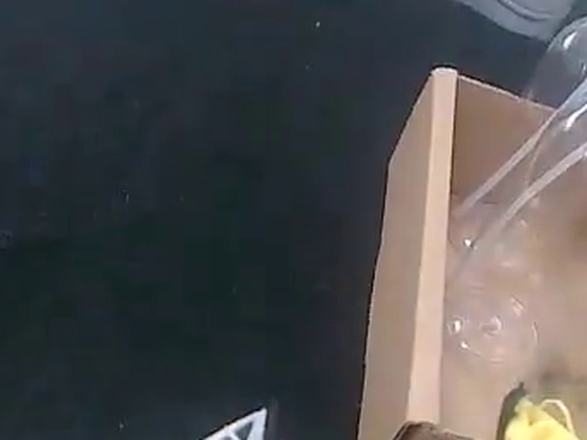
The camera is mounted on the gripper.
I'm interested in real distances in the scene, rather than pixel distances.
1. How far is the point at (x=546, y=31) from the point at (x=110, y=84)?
Approx. 0.444 meters
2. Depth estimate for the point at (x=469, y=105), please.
Approx. 0.291 meters
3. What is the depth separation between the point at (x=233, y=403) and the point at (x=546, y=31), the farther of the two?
Approx. 0.417 meters
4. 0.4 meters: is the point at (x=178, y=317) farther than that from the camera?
Nope
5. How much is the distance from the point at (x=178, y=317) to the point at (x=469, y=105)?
Approx. 0.133 meters
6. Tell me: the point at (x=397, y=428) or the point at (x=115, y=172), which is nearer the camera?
The point at (x=397, y=428)
